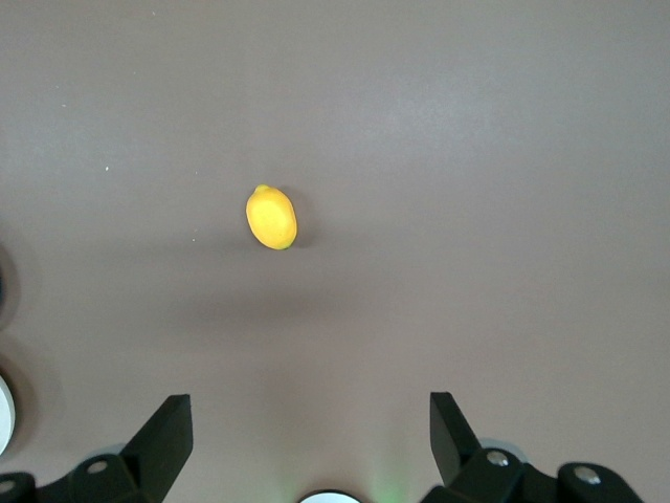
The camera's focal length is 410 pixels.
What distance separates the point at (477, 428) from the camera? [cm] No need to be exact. 63 cm.
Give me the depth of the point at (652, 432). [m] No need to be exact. 0.62 m.
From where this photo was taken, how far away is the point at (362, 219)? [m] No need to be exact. 0.58 m.
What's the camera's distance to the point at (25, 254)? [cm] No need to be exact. 62 cm.
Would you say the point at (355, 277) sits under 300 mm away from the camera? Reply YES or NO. NO.
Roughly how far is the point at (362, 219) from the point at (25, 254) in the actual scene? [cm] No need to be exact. 52 cm.
